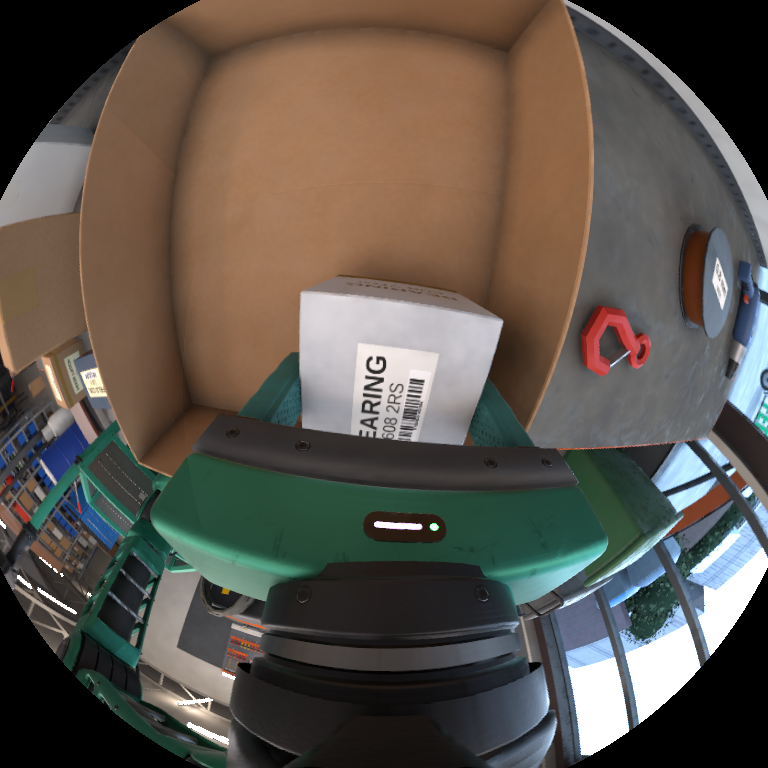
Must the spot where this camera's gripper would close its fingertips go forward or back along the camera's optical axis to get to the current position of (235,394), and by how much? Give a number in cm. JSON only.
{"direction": "forward", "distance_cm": 7.7}

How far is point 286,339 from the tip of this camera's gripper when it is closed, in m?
0.116

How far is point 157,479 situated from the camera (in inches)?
16.51

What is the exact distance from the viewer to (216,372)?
0.884 ft

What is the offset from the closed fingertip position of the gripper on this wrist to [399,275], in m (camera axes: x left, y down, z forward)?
(-0.010, -0.076, 0.014)

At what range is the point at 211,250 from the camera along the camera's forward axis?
202 millimetres

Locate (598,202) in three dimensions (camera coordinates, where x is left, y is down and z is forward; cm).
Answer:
(-24.5, -20.7, 16.5)

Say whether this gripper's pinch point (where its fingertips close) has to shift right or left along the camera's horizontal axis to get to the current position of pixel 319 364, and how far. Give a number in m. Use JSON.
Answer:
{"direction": "left", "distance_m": 0.036}

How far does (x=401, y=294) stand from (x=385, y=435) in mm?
80

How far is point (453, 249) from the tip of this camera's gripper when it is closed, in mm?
117

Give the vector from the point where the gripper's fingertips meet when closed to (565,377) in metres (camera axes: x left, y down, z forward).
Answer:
(-0.229, 0.015, 0.065)

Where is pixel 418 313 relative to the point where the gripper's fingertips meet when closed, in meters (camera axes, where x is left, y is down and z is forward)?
(-0.012, -0.009, -0.093)

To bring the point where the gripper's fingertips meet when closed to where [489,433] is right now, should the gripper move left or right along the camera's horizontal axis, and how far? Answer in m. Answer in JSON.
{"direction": "right", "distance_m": 0.049}

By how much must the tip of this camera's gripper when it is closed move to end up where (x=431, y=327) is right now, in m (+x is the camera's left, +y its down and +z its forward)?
(-0.018, -0.003, -0.090)

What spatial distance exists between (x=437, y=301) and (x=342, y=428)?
3.47 inches

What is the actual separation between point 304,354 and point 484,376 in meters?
0.094

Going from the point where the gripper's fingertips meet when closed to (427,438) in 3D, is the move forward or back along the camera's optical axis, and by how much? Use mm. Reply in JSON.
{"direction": "back", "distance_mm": 59}

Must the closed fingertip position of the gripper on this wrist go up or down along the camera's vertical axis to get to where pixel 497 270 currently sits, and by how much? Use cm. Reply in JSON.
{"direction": "up", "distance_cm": 7.9}

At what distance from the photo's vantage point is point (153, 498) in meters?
0.371

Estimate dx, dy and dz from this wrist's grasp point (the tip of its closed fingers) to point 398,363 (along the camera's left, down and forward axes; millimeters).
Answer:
(-3, 14, -82)
